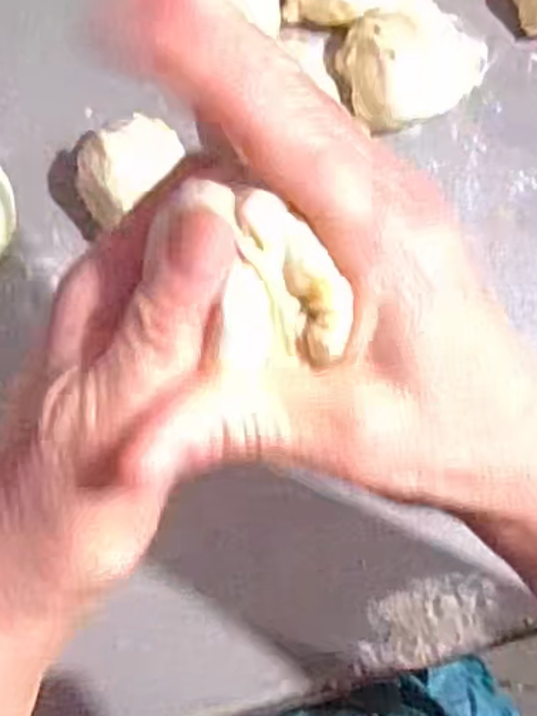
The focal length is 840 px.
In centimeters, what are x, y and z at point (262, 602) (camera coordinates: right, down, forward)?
(-0.3, 11.2, 38.9)

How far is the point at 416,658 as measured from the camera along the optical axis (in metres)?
0.380

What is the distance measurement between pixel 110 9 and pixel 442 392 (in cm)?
11.3

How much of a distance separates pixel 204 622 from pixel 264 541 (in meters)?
0.045

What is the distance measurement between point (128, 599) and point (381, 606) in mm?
114

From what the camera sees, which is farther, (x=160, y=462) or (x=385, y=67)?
(x=385, y=67)

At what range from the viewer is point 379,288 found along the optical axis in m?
0.181

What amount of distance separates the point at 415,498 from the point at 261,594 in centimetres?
21.0

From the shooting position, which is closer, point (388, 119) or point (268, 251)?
point (268, 251)

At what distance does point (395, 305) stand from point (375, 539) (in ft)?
0.746

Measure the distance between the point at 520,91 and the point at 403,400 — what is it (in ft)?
0.940

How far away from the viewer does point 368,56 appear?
388 mm

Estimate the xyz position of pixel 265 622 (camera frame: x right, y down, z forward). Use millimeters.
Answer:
(-1, 120, 387)

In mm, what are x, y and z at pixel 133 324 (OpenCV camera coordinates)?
(-30, -7, 184)

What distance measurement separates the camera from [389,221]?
0.181 metres

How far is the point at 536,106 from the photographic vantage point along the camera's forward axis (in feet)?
1.370

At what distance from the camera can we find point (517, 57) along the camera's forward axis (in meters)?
0.419

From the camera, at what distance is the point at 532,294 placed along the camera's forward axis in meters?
0.398

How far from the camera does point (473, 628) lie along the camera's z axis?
15.06 inches

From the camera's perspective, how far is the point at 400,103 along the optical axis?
1.287ft

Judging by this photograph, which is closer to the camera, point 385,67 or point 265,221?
point 265,221
